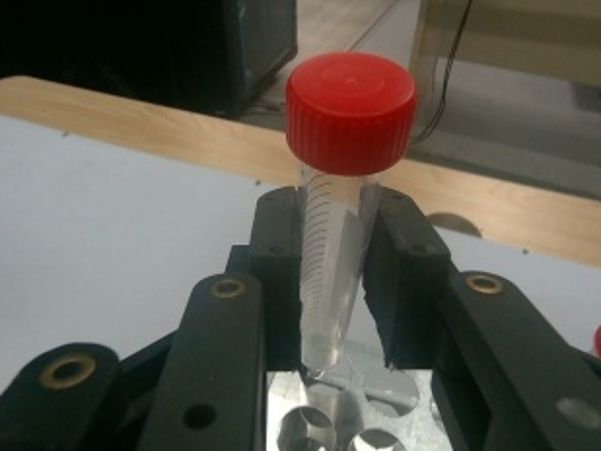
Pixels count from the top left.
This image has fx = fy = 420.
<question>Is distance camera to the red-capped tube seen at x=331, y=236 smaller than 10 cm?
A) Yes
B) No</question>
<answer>A) Yes</answer>
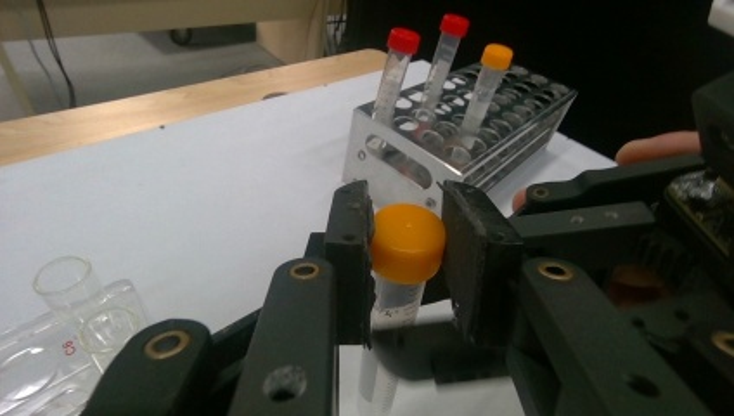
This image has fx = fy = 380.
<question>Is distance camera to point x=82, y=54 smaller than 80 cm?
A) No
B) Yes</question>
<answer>A) No</answer>
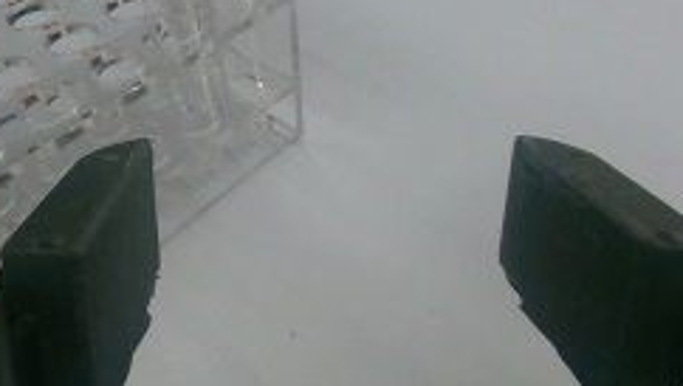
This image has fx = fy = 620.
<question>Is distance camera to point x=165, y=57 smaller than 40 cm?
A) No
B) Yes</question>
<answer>B) Yes</answer>
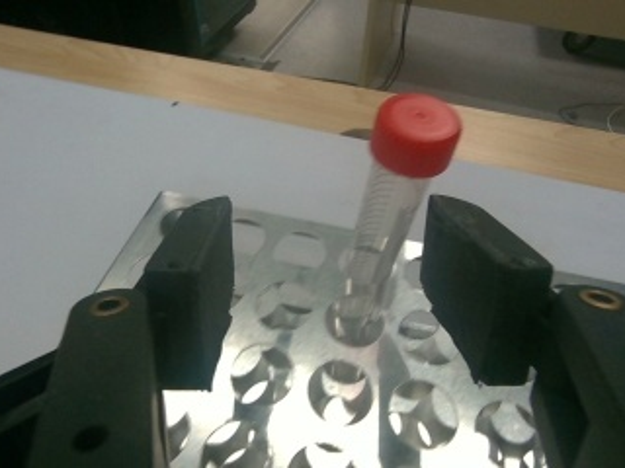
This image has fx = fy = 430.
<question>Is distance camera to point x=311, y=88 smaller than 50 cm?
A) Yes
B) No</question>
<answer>A) Yes</answer>
